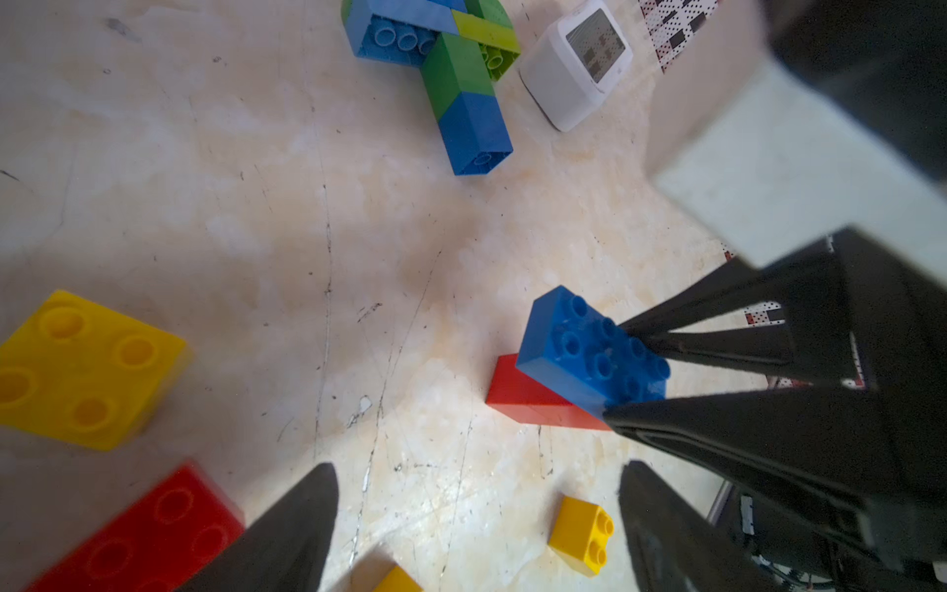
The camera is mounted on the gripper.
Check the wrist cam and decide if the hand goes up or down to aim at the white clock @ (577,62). Up.
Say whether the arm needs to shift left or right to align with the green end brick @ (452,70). Left.
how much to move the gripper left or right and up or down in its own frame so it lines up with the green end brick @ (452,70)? 0.7 in to the left; 4.4 in up.
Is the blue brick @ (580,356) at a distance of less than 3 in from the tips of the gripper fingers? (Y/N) Y.
